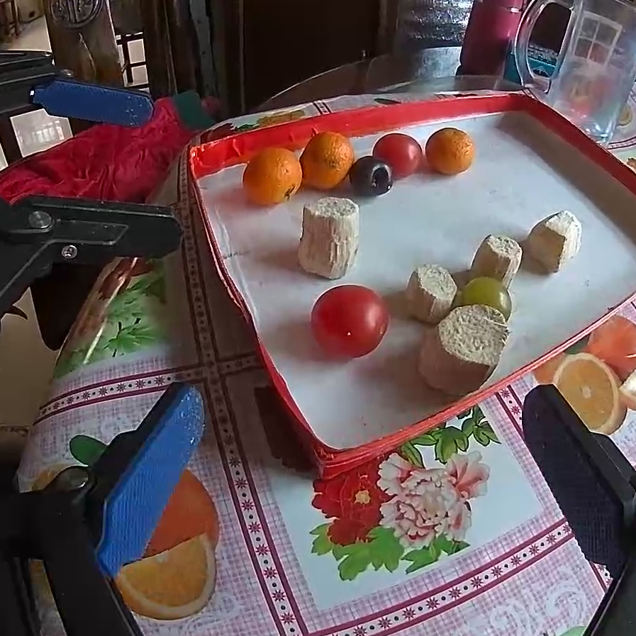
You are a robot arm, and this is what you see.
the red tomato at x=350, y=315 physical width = 31 mm
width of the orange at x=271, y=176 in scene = 32 mm
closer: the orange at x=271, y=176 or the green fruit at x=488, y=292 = The green fruit
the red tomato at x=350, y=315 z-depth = 170 mm
